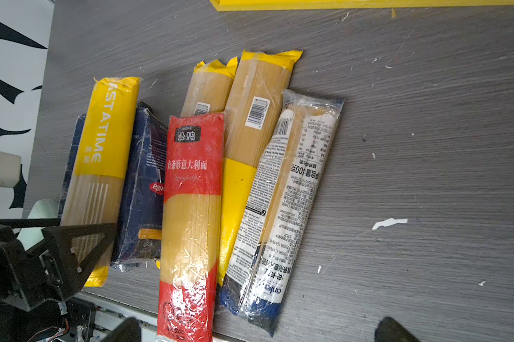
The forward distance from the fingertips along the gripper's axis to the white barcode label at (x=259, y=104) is 271 mm.
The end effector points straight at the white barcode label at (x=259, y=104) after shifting 2 mm to the right and 40 mm up.
